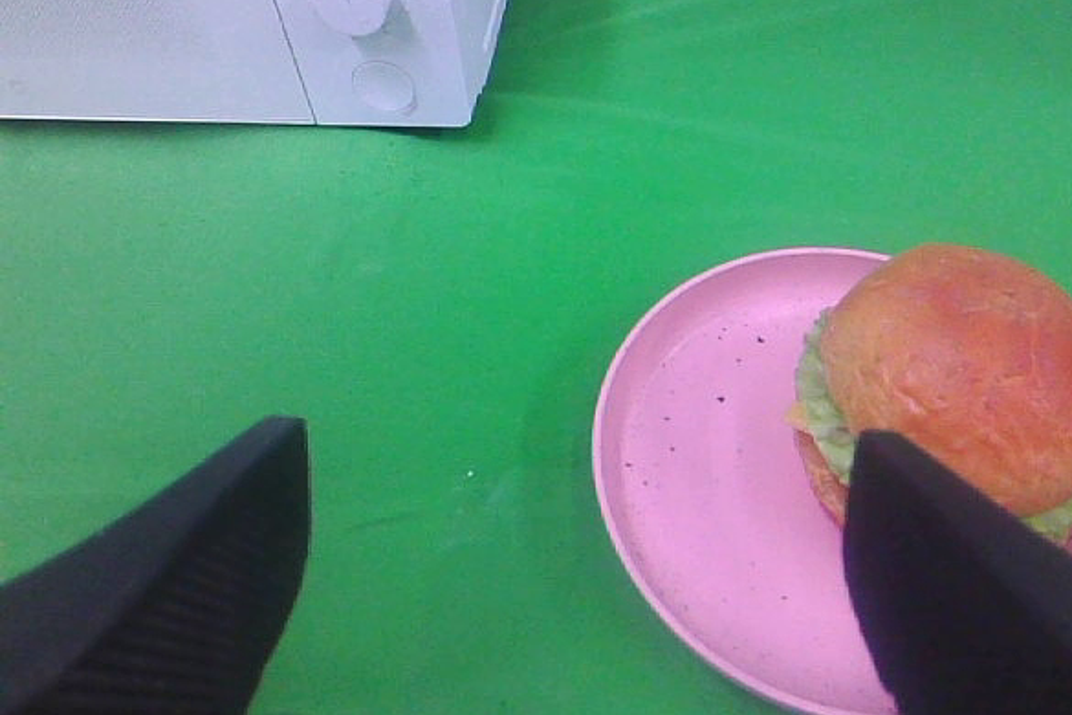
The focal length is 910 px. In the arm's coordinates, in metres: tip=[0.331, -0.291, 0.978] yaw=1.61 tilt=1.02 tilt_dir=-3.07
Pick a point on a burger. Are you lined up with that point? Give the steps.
Burger: at (962, 374)
Spot straight below the gripper: below the picture
Error right in the picture ~ 0.122 m
Error up in the picture ~ 0.104 m
Picture right, in the arm's axes = (cos(yaw), sin(yaw)) = (cos(1.61), sin(1.61)) = (-0.039, 0.999)
Picture up, in the arm's axes = (-sin(yaw), cos(yaw)) = (-0.999, -0.039)
Move = error right * picture right + error up * picture up = 0.122 * (-0.039, 0.999) + 0.104 * (-0.999, -0.039) = (-0.109, 0.118) m
New position = tip + move = (0.331, -0.291) + (-0.109, 0.118) = (0.222, -0.173) m
Length of the move = sqrt((-0.109)**2 + 0.118**2) = 0.161 m
Lined up (within 0.02 m)? 0.161 >= 0.02, so no
